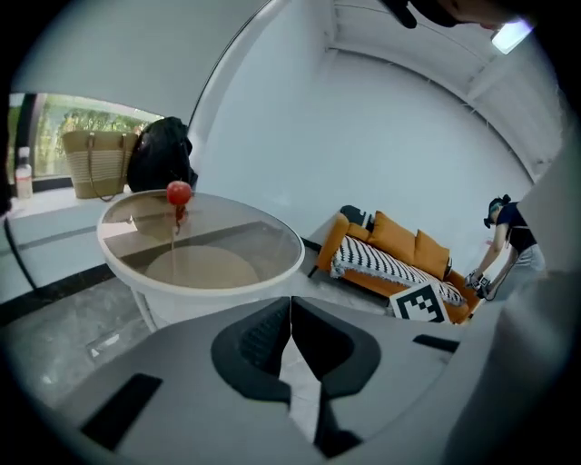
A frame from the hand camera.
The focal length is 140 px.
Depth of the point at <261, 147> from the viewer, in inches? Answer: approximately 42.6 inches
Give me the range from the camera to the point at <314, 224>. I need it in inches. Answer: approximately 64.3 inches
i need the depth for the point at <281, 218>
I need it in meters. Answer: approximately 1.738 meters
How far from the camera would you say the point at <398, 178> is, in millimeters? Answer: approximately 1227 millimeters
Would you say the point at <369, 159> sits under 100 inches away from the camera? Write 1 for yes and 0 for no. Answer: 1
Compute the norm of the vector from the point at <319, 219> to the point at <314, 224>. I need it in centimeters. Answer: approximately 8.6 centimeters
